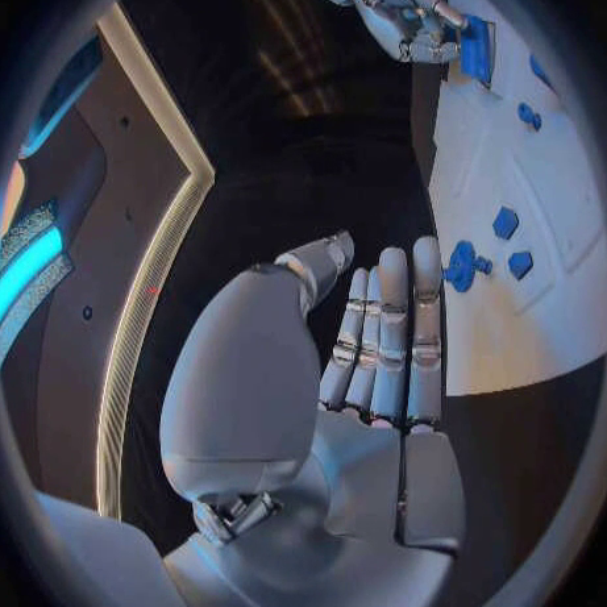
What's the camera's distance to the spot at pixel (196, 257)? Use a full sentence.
The spot at pixel (196, 257) has a depth from the camera of 4.0 ft.
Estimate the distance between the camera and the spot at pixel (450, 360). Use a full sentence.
In this image, the depth of the spot at pixel (450, 360) is roughly 0.7 ft.
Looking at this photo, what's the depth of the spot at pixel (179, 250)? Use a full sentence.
The camera sees the spot at pixel (179, 250) at a depth of 4.6 ft.
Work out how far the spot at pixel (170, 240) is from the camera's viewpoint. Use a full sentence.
Seen from the camera, the spot at pixel (170, 240) lies at a depth of 4.4 ft.
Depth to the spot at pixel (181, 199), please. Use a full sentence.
The estimated depth of the spot at pixel (181, 199) from the camera is 4.4 ft.
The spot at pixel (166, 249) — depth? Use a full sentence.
The photo places the spot at pixel (166, 249) at a depth of 4.3 ft.
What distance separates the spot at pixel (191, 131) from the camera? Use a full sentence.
The estimated depth of the spot at pixel (191, 131) from the camera is 4.1 ft.
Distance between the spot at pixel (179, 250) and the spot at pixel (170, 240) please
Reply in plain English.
Straight-line distance, the spot at pixel (179, 250) to the spot at pixel (170, 240): 0.4 ft.
